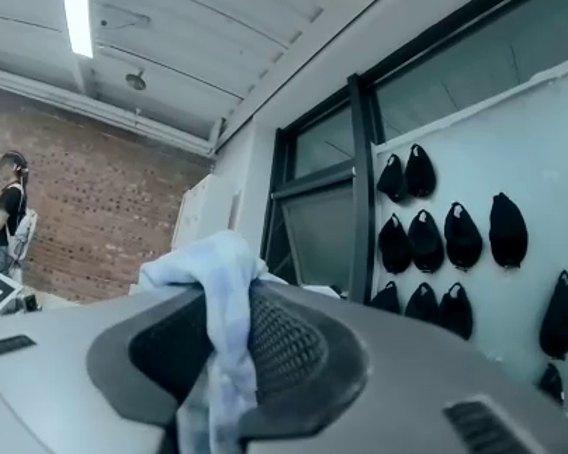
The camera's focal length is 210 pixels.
Input: From the camera, how far is the surface at (238, 82)? Use m. Number only.
Output: 1.73
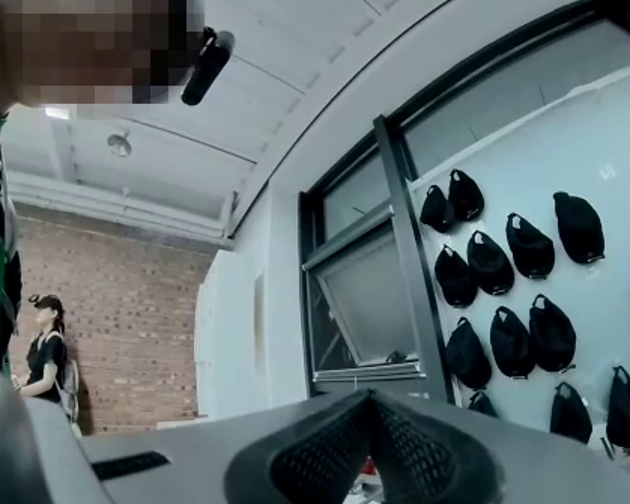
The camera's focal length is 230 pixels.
Input: From the camera, how far is the surface at (211, 95)? Use m. Number only.
Output: 1.53
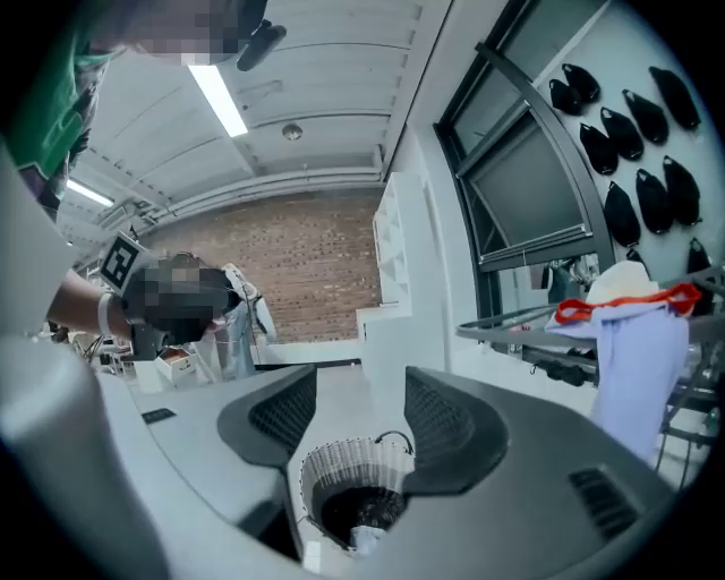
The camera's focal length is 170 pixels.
Input: From the camera, how far is the surface at (372, 199)? Use m. Number only.
Output: 2.43
